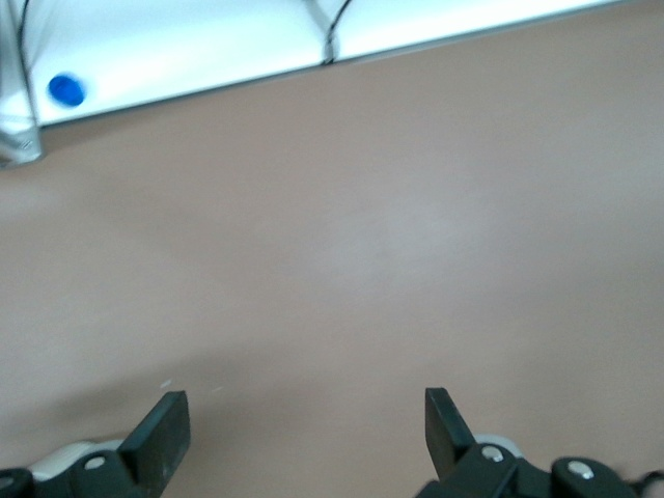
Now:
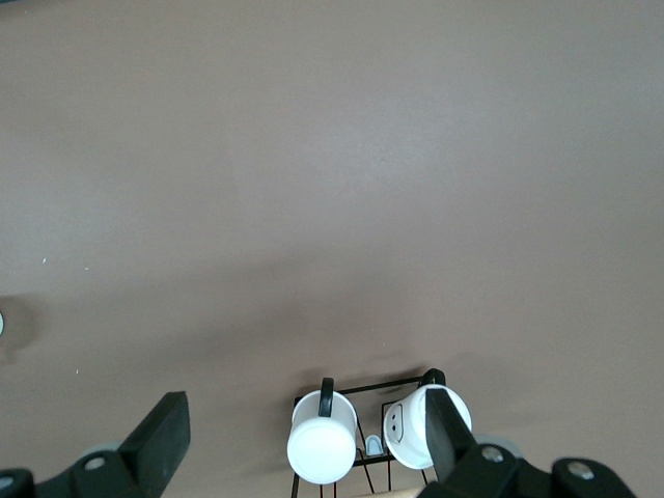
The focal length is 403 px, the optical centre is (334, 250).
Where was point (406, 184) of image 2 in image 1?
[565, 262]
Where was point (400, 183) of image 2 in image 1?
[559, 261]
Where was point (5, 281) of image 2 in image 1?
[113, 420]
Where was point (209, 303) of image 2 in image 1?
[366, 421]
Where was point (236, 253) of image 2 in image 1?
[394, 356]
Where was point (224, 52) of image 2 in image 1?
[367, 143]
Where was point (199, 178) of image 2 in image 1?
[348, 274]
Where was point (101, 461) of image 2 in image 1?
on the gripper
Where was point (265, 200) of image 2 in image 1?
[421, 292]
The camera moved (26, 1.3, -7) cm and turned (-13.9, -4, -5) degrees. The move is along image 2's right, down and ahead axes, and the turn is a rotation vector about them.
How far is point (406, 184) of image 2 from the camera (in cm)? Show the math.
Same point in image 1: (565, 262)
Lens distortion: small
Without the rotation = (565, 262) rotated by (13.9, 4, 5) degrees = (611, 184)
Disparity in x = 611 - 406 = 205 px
Pixels from centre = 611 - 334 = 277 px
Depth = (focal length × move right - pixels from centre × move ahead) / disparity = (403 × 26 - 277 × (-7)) / 205 = (10478 - (-1939)) / 205 = 12417 / 205 = 60.6 cm
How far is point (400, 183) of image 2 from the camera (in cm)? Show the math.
Same point in image 1: (559, 261)
Lens distortion: small
Without the rotation = (559, 261) rotated by (13.9, 4, 5) degrees = (604, 183)
Disparity in x = 604 - 400 = 204 px
Pixels from centre = 604 - 334 = 270 px
Depth = (focal length × move right - pixels from centre × move ahead) / disparity = (403 × 26 - 270 × (-7)) / 204 = (10478 - (-1890)) / 204 = 12368 / 204 = 60.6 cm
